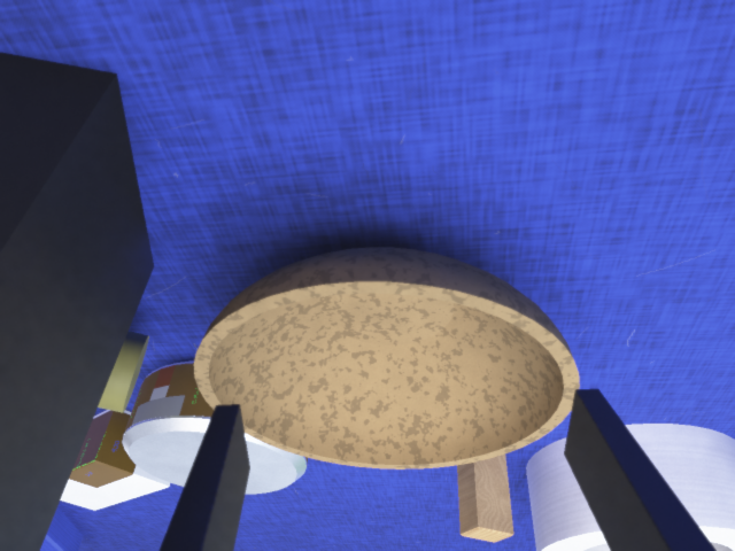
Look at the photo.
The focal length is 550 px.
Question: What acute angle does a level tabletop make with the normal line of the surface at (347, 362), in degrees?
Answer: 56 deg

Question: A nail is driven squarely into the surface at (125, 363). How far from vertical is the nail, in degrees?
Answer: 74 deg

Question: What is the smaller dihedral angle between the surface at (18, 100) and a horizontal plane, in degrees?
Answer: 90 deg

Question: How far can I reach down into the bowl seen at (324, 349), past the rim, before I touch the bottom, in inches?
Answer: 1.5in

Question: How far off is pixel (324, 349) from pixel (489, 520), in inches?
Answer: 4.5in

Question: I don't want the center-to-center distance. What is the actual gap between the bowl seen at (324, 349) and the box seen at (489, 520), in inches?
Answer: 1.7in

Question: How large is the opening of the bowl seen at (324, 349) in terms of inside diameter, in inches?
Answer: 4.5in

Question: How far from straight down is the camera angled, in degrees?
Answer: 50 deg

